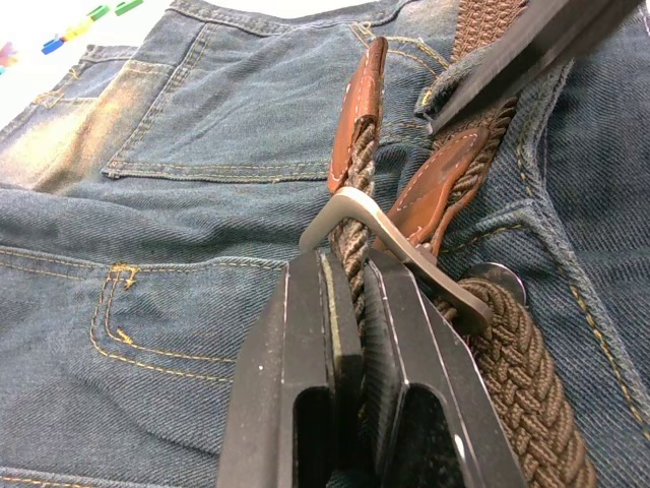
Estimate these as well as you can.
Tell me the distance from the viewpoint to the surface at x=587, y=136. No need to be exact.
About 12 cm
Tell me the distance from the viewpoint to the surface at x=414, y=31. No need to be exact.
About 20 cm
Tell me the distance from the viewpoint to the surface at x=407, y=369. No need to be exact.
About 6 cm
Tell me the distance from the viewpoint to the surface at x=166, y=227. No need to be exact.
About 15 cm
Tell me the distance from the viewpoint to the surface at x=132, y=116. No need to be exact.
About 26 cm
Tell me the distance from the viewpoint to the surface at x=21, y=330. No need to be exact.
About 15 cm
